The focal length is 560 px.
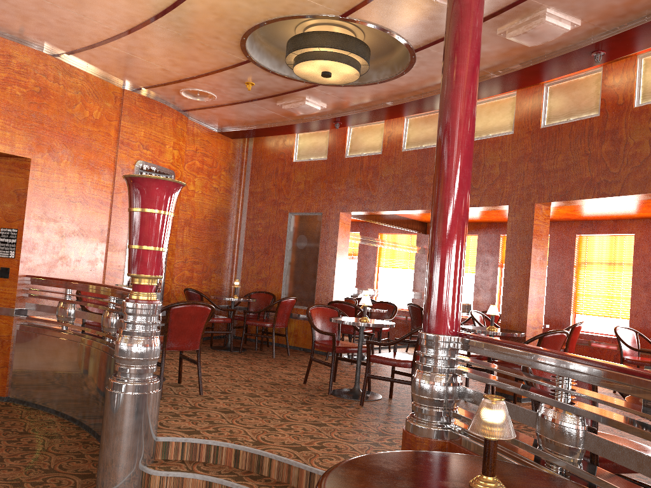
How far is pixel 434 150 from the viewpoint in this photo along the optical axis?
7.03 meters

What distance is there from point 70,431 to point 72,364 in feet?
2.05

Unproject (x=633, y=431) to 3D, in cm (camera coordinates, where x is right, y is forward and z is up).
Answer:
(106, 193, -62)

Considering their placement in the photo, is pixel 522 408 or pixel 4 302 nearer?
pixel 522 408

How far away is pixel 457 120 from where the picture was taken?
3.05 m

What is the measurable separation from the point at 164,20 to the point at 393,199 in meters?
3.68

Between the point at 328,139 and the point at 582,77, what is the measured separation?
12.2ft

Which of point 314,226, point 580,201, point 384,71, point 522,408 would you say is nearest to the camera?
point 522,408

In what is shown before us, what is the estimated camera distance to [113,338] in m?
4.74

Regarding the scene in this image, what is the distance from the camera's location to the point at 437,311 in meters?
3.01

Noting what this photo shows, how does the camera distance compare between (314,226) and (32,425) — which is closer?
(32,425)

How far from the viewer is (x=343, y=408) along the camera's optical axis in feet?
15.8

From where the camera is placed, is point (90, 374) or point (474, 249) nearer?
point (90, 374)

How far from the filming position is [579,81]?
18.3ft

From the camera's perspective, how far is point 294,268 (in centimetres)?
856

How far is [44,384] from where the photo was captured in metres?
5.42

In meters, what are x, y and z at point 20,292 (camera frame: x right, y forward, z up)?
(-3.08, 5.69, -0.41)

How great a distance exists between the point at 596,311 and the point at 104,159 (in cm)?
690

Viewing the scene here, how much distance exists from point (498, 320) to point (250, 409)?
17.5 ft

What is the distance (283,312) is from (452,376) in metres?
4.64

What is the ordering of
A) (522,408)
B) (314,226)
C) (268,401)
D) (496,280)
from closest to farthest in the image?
(522,408)
(268,401)
(314,226)
(496,280)

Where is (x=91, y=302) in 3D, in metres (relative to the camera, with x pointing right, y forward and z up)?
(-2.22, 5.35, -0.48)

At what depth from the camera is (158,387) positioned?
11.6ft
